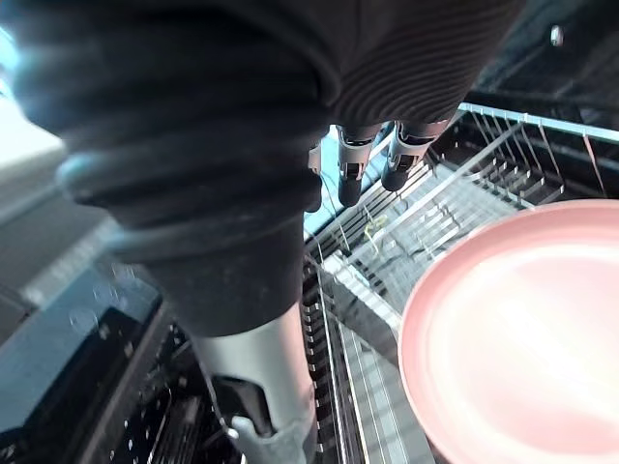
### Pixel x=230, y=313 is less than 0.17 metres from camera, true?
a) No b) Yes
b)

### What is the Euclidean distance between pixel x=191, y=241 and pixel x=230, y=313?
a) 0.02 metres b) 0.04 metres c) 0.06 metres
a)

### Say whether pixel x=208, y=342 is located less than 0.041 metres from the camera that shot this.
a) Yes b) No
b)

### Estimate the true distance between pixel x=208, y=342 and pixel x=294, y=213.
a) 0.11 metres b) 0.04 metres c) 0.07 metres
b)

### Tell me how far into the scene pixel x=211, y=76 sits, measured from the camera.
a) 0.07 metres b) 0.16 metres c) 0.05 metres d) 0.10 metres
c)

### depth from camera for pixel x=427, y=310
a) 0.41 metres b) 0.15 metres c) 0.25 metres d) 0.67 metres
c)

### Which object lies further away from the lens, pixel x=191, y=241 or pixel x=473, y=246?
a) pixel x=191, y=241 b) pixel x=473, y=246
b)

